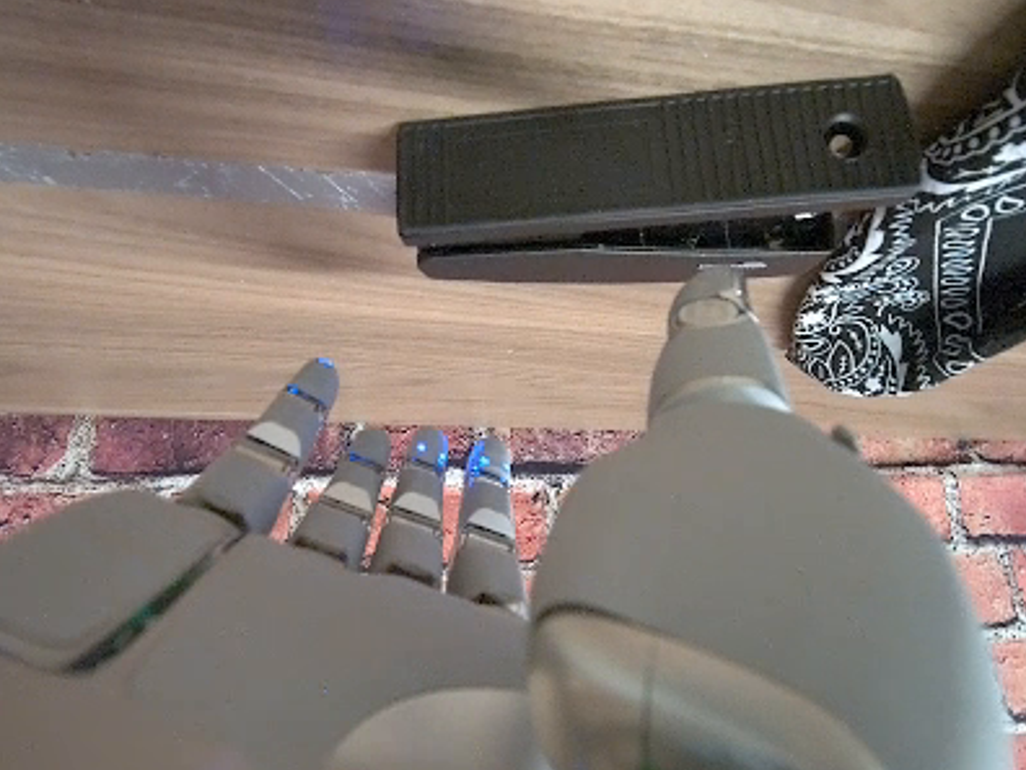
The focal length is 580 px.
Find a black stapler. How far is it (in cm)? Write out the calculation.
Pixel: (654, 177)
Opposite edges: (396, 213), (920, 165)
Apparent span = sqrt((920 - 396)^2 + (213 - 165)^2) = 526 px
Physical span ≈ 15.5 cm
Depth = focal length * physical span / apparent span = 580 * 15.5 / 526 = 17.1 cm
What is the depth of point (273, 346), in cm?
32.7
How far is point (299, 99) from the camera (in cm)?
17.7
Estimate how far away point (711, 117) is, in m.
0.176
